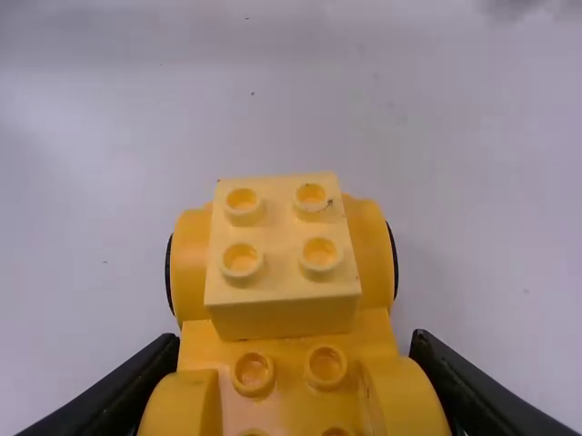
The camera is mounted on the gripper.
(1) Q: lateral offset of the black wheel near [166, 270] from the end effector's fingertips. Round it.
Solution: 0.03 m left
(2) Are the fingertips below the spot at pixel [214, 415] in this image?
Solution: no
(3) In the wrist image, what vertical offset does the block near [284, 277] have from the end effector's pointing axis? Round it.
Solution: 0.03 m up
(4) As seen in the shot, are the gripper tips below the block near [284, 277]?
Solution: yes
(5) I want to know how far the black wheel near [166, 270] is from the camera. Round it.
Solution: ~0.10 m
